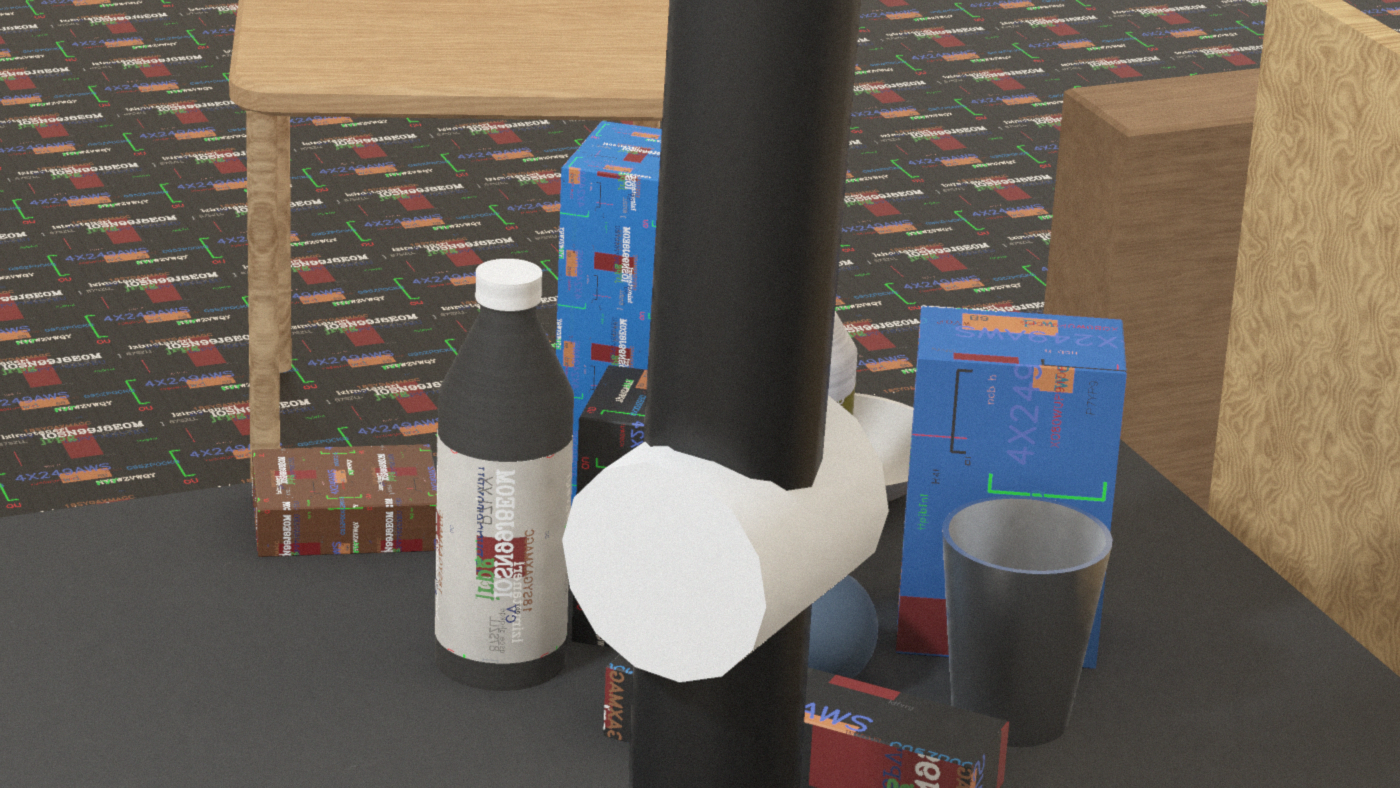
<question>For this image, determine the depth of the bottle located at (503, 493). Reply in plain English.</question>
<answer>The depth is 161 cm.</answer>
<question>Give me the depth of the cup located at (1021, 609). Reply in plain English.</question>
<answer>I'd say 158 cm.</answer>
<question>Judge whether the box located at (344, 500) lies more than 100 cm away from the camera. True or false?</question>
<answer>true</answer>
<question>Say how much deeper the surface at (1014, 742) sits than the surface at (813, 571). Reply in plain English.</question>
<answer>25 cm farther.</answer>
<question>Find the depth of the surface at (155, 134). Reply in plain English.</question>
<answer>Approximately 430 cm.</answer>
<question>How far is the surface at (115, 707) from me, looking through this camera? Reply in plain English.</question>
<answer>It's 162 cm away.</answer>
<question>What's the distance to the surface at (863, 708) from the camera position? Reply in plain English.</question>
<answer>It's about 158 cm away.</answer>
